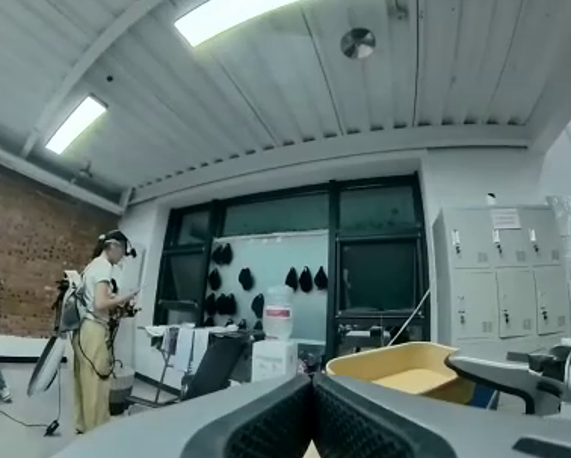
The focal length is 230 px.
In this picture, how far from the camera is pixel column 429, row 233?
Estimated at 243 cm.
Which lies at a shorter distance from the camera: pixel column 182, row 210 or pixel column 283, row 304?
It's pixel column 283, row 304.
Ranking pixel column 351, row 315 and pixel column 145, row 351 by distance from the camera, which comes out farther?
Pixel column 145, row 351 is more distant.
